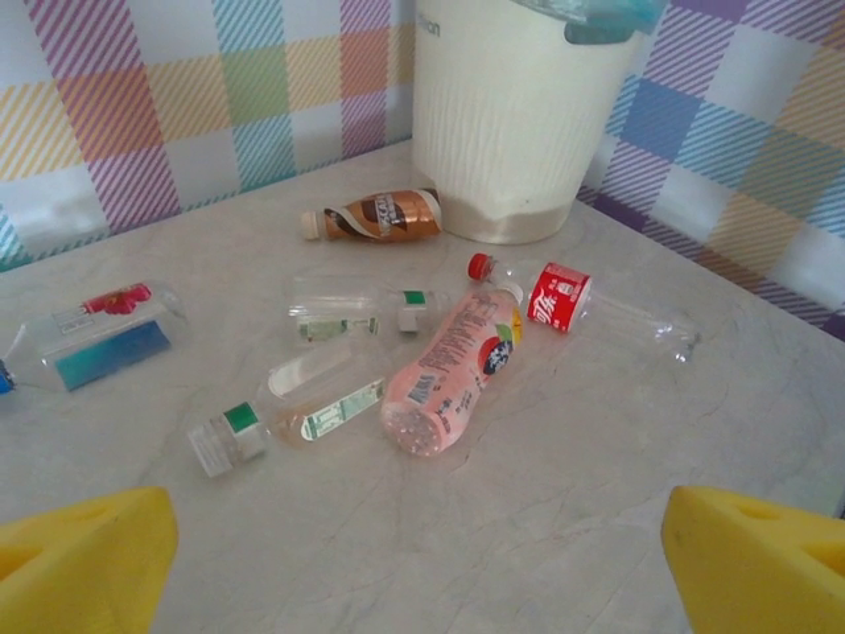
Operator: Trimming a strip off just one side edge, which side, right or left, would you crop to cut out the pink bottle at [456, 370] but keep the blue-labelled bottle at [99, 337]?
a) left
b) right
Robot: b
Operator: The arm nudges the blue-labelled bottle at [99, 337] directly toward the pink bottle at [456, 370]. In which image direction does the blue-labelled bottle at [99, 337] move, right or left?
a) right
b) left
Robot: a
